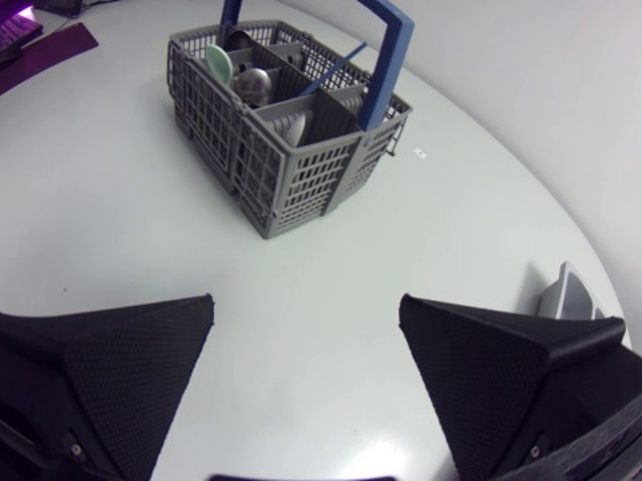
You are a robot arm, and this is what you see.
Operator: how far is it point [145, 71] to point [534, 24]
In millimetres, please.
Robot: 707 mm
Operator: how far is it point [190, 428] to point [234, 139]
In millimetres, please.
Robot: 223 mm
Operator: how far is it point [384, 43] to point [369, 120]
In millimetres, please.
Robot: 58 mm
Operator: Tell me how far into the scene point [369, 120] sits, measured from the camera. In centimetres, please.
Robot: 20 cm
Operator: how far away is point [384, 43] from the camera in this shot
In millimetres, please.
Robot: 158 mm
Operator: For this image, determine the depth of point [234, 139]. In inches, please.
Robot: 9 in
